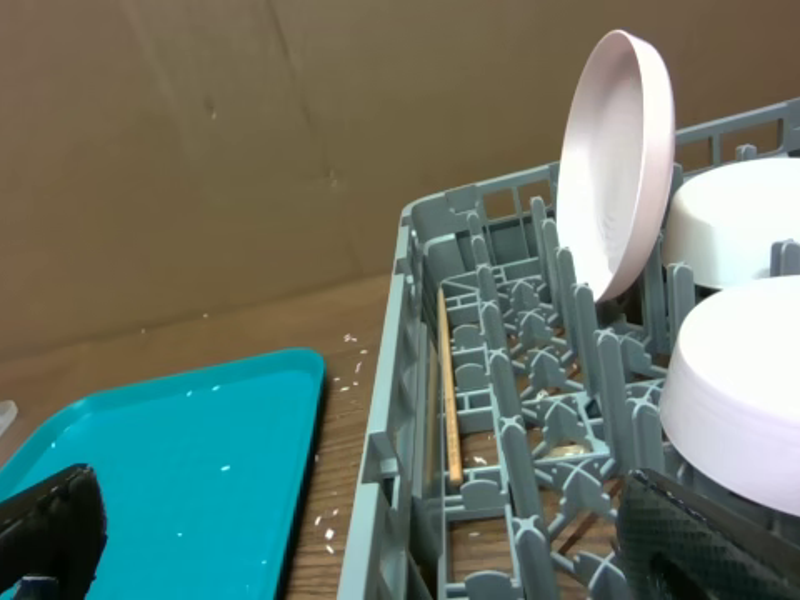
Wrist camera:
Q1. how far left-right is the thin tan stick at x=442, y=314 relative to the hand
Use millimeters. Leave out the unit. Positive means right.
A1. 70

Q2. Is the gripper to the left of the grey dish rack at x=535, y=334 in the image?
A2. yes

